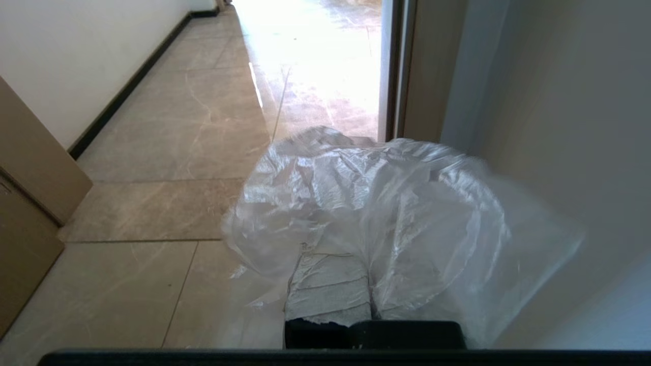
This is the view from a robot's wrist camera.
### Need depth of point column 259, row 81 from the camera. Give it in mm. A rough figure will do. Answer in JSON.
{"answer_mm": 1578}

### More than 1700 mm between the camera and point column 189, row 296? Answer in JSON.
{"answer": false}

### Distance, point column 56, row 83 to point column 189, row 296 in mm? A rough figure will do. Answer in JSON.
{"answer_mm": 987}

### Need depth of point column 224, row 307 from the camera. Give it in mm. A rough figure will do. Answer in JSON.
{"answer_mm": 803}

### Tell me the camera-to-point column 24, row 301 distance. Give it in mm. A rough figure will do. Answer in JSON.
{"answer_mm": 844}

